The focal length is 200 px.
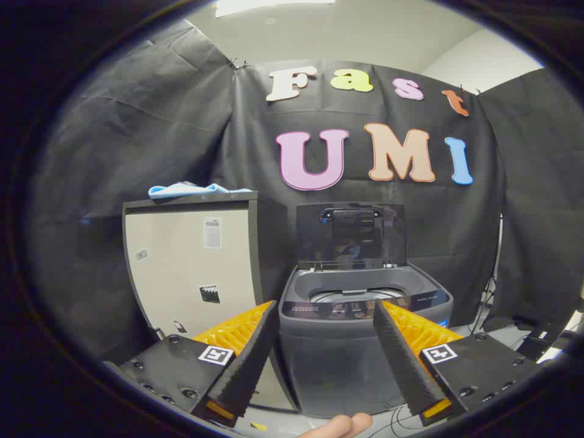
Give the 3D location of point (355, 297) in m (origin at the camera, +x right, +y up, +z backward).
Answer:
(0.172, -0.254, -0.501)

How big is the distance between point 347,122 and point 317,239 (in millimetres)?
620

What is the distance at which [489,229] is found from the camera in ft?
2.120

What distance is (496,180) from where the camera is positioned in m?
0.633

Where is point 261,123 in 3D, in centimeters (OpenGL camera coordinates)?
(-16.6, 51.5, -83.6)

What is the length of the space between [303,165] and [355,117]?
36.8 centimetres

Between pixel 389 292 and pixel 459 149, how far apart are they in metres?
0.893

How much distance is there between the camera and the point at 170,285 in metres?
0.341

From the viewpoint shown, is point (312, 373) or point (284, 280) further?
point (284, 280)

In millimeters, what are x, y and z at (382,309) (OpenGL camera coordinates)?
(60, -73, -114)

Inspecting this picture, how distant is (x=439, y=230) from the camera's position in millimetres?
702

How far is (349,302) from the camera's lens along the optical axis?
0.352m

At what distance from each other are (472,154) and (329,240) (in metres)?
0.960

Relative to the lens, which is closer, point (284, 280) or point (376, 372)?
point (376, 372)

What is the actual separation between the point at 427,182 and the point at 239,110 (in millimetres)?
973

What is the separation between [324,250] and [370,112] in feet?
2.479

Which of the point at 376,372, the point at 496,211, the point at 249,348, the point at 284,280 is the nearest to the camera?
the point at 249,348

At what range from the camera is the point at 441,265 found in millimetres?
696

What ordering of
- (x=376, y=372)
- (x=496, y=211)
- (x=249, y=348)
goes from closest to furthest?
(x=249, y=348) < (x=376, y=372) < (x=496, y=211)

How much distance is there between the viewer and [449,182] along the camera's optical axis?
69.7cm

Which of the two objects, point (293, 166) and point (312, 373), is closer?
point (312, 373)

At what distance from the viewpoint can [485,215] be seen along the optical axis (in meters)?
0.651

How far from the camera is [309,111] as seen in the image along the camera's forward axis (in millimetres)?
800
